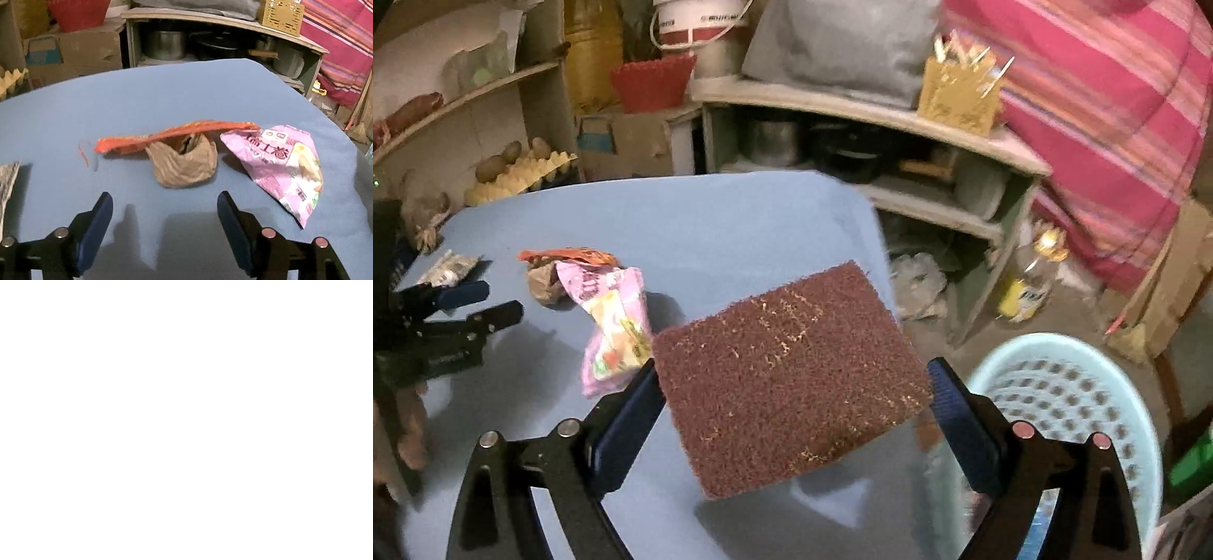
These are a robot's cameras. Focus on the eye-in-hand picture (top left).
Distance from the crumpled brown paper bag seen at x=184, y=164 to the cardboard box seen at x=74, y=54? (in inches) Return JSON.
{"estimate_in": 21.0}
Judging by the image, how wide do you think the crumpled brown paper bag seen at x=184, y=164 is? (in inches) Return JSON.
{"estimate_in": 1.3}
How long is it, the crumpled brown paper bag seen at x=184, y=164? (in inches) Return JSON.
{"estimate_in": 2.1}
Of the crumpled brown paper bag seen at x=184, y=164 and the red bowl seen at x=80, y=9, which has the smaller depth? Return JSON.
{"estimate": "crumpled brown paper bag"}
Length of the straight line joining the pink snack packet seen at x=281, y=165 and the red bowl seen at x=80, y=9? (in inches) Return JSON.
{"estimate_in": 24.8}
